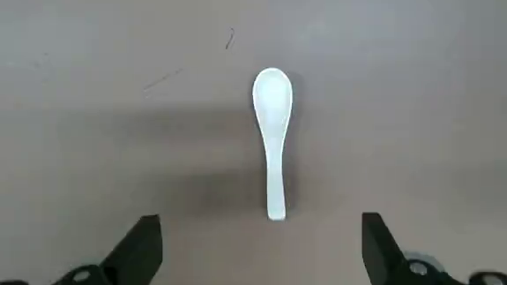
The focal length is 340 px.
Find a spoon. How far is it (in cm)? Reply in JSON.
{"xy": [271, 86], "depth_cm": 31.0}
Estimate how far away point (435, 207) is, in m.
0.332
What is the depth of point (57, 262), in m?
0.340
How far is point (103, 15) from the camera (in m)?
0.322
